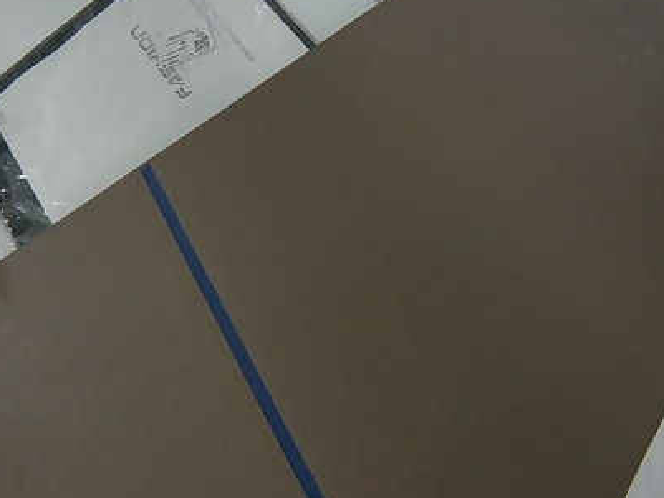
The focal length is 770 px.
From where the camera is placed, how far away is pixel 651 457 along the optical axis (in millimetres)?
467

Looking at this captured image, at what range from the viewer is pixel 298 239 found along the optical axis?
22.54 inches

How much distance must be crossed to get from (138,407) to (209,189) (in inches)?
6.98

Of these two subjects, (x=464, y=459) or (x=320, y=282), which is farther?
(x=320, y=282)

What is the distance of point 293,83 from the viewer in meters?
0.62

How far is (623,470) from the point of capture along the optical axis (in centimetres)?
46.8

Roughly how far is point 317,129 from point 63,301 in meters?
0.24

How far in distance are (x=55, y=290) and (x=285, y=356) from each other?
0.21 metres

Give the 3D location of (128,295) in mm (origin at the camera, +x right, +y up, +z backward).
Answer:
(-159, -36, -593)

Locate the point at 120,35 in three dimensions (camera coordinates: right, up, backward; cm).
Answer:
(-22.7, 22.9, -81.6)

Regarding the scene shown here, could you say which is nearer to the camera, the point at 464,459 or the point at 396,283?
the point at 464,459

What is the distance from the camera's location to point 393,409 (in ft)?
1.69

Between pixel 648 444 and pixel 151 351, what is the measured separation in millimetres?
342

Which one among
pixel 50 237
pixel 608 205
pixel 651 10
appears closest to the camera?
pixel 608 205

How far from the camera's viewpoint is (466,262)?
534 mm

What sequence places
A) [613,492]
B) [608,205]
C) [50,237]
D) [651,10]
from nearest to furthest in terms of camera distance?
[613,492] → [608,205] → [651,10] → [50,237]

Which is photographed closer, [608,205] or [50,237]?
[608,205]

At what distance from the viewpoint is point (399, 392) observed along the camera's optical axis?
0.52m

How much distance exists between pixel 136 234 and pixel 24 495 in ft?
0.71

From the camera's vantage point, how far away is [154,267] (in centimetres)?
59.6

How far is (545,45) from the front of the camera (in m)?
0.57

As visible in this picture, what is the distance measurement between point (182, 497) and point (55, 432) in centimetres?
11.8

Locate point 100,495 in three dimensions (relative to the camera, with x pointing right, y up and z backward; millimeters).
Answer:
(-167, -178, -545)
